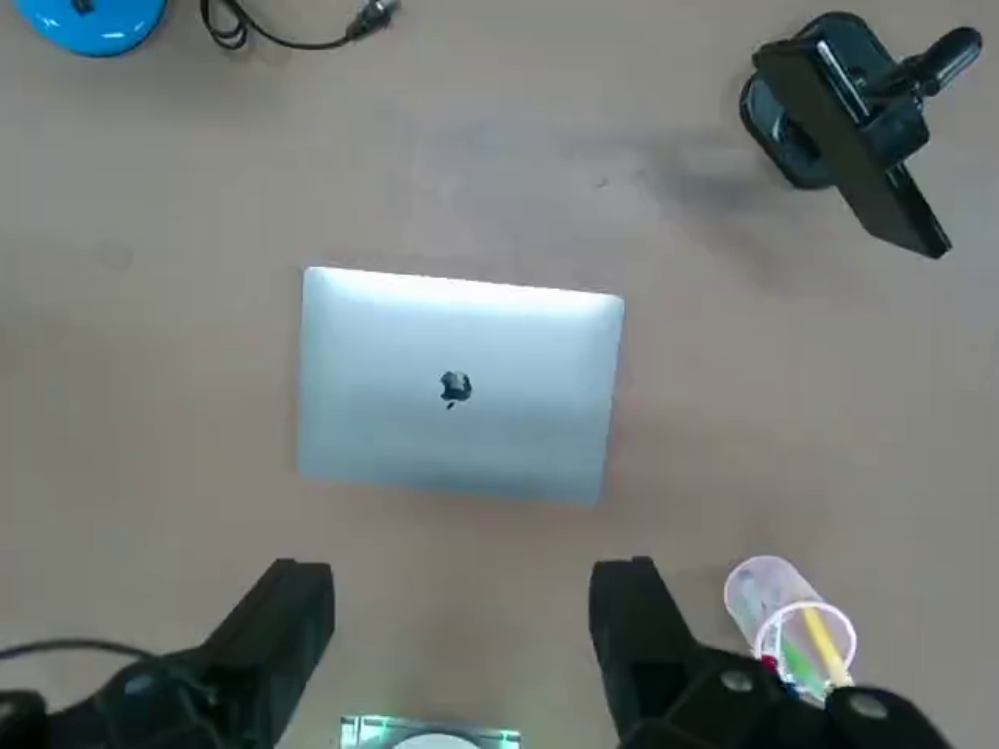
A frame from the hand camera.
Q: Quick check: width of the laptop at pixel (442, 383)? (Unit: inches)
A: 8.1
